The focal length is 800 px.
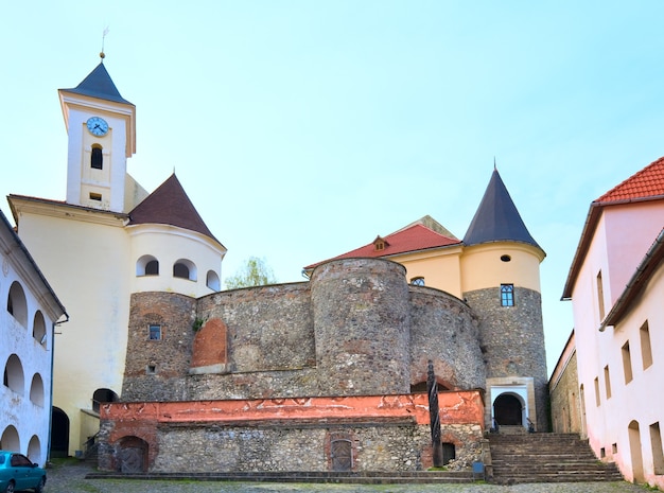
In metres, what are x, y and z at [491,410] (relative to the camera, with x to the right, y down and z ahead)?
(7.09, 7.30, 35.31)

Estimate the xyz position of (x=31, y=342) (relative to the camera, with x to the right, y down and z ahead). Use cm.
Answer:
(-859, 276, 2273)

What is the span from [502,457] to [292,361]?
438 inches

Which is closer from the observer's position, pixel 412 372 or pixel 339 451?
pixel 339 451

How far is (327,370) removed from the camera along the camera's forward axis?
95.3 feet

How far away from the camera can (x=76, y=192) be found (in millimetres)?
35750

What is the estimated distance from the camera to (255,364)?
32062 mm

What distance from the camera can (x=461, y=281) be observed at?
37312mm

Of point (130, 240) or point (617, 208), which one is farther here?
point (130, 240)

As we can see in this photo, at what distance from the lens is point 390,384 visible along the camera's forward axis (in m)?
28.5

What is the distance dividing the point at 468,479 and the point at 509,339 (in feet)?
52.5

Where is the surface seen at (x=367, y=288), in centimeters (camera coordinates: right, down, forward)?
(133, 159, 2975)

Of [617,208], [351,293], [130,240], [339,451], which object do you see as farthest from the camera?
[130,240]

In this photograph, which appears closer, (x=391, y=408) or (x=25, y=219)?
(x=391, y=408)

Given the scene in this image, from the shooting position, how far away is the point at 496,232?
123 feet

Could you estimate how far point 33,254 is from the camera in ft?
107

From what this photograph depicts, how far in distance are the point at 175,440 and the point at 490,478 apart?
34.2 feet

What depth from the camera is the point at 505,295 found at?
3662 cm

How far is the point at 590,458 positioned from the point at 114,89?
27.5 meters

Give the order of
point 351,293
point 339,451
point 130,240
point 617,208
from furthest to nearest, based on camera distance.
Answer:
point 130,240
point 351,293
point 339,451
point 617,208

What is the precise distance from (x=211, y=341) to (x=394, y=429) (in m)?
12.1

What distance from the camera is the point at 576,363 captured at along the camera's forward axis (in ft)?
89.7

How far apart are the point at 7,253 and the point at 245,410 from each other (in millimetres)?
9272
